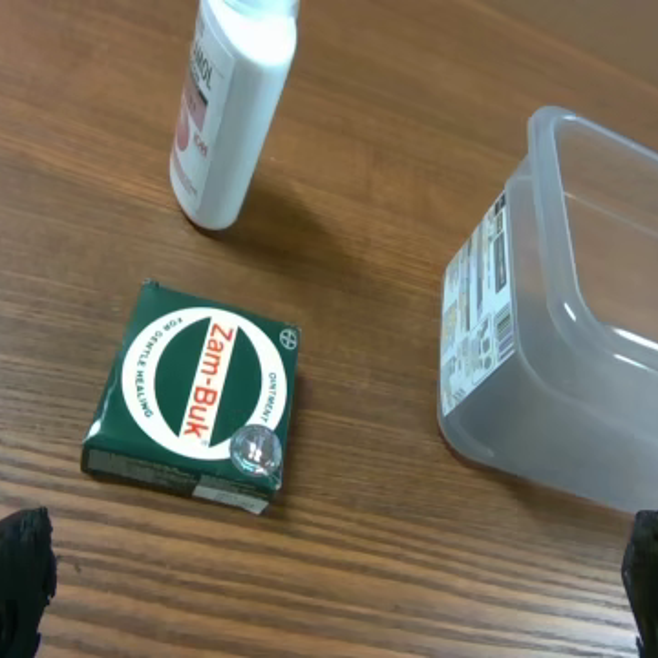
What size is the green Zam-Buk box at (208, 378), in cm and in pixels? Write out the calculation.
Physical size ≈ 6.6 cm
Edges: (173, 492), (231, 309)
Size in pixels = sqrt((231 - 173)^2 + (492 - 309)^2) = 192 px
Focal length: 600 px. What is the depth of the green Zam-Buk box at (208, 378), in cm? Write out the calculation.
Distance from the camera = focal length * physical size / size in pixels = 600 * 6.6 / 192 = 20.6 cm
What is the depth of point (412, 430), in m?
0.252
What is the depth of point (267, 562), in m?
0.199
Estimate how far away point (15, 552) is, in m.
0.085
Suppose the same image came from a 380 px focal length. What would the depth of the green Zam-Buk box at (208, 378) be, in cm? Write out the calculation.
Distance from the camera = focal length * physical size / size in pixels = 380 * 6.6 / 192 = 13.1 cm
